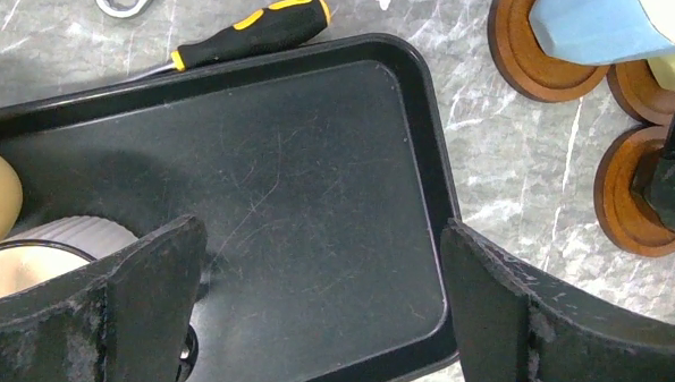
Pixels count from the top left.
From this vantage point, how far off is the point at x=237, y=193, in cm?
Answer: 33.3 cm.
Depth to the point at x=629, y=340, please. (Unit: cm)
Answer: 6.2 cm, roughly.
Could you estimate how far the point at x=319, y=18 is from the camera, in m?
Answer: Estimated at 0.309 m.
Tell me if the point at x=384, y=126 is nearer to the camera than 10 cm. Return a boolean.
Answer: False
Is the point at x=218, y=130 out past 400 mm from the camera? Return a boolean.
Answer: False
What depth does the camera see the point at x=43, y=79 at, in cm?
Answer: Roughly 30.0 cm.
